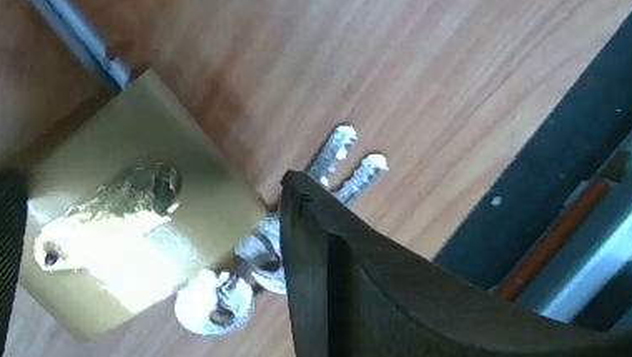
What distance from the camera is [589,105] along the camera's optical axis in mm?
197

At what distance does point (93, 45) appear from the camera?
149mm

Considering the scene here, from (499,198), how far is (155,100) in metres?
0.10

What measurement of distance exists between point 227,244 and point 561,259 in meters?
0.10

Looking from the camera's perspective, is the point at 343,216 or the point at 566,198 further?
the point at 566,198

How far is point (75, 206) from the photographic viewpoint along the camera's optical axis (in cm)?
15.2

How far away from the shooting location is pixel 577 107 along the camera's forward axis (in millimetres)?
196

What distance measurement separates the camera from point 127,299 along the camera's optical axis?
16.3 centimetres

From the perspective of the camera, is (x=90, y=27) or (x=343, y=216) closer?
(x=343, y=216)

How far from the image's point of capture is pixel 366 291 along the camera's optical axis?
0.09m

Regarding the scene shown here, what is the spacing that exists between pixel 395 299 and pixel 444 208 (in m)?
0.11

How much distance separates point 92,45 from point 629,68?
0.14m

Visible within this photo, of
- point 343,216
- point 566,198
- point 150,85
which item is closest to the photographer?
point 343,216

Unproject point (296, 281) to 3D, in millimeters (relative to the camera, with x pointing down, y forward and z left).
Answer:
(18, 133, 4)

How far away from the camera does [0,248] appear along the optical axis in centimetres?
12.0

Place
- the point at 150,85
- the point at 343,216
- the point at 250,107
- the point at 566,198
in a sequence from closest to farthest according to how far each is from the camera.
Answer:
the point at 343,216 < the point at 150,85 < the point at 250,107 < the point at 566,198

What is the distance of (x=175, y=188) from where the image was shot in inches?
6.10

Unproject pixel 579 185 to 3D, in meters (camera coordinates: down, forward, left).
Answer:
(0.001, 0.213, -0.070)

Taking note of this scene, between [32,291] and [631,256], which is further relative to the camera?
[631,256]

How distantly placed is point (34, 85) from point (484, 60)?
105mm

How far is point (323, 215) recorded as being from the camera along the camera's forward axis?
120 mm

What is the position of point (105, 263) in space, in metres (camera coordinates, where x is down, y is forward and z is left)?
(0.019, 0.158, 0.047)
